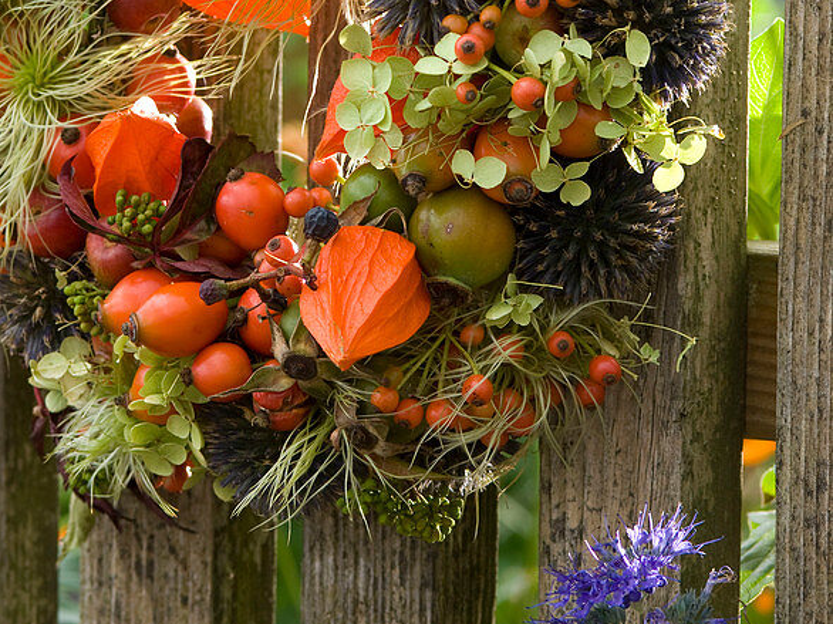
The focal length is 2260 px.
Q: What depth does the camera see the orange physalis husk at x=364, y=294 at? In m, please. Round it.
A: 0.68 m.
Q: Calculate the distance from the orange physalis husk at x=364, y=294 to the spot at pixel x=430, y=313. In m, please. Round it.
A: 0.04 m.
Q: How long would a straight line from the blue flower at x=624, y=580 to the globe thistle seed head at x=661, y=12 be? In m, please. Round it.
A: 0.17 m.
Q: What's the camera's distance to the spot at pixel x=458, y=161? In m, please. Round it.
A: 0.69 m.
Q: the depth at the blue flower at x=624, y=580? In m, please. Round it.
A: 0.64 m.
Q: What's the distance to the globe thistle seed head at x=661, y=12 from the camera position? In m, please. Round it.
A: 0.67 m.
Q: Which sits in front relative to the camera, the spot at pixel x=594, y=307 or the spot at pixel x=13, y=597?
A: The spot at pixel x=594, y=307.
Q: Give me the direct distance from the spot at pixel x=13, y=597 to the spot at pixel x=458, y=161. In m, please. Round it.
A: 0.32 m.
